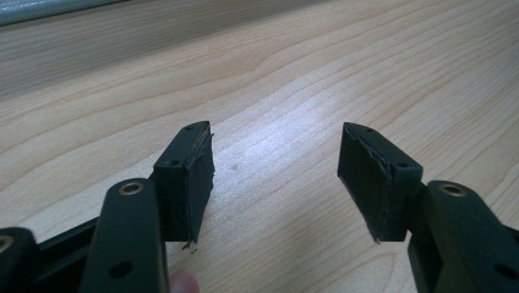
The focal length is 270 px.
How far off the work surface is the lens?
The camera is at 4.7 inches.
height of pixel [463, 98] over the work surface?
Its height is 0.0 inches.
